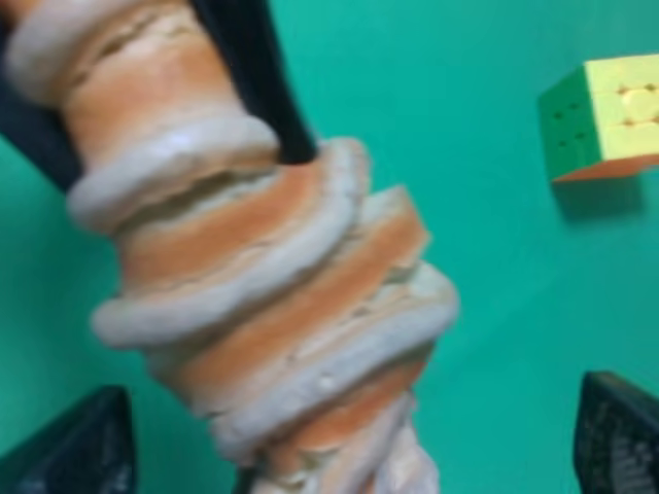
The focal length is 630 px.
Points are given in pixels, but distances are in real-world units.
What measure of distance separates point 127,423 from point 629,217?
14.99 inches

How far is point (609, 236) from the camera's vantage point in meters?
0.408

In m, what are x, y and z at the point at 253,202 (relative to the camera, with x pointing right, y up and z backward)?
(-0.017, 0.010, -0.133)

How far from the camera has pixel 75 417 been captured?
0.106 metres

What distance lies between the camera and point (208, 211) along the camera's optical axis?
129 millimetres

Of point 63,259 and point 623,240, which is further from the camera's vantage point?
point 623,240

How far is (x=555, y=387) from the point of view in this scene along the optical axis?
387mm

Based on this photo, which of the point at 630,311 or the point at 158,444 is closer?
the point at 158,444

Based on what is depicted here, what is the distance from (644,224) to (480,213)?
115 millimetres

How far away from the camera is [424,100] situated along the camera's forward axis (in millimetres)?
389

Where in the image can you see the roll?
[268,268]

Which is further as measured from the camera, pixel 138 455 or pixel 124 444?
pixel 138 455

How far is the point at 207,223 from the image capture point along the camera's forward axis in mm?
129

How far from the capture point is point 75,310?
12.89 inches

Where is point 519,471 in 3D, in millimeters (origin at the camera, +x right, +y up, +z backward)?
(111, -133, -376)

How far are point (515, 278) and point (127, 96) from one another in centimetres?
31.0

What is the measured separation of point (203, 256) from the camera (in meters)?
0.129

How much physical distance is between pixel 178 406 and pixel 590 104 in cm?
28.2
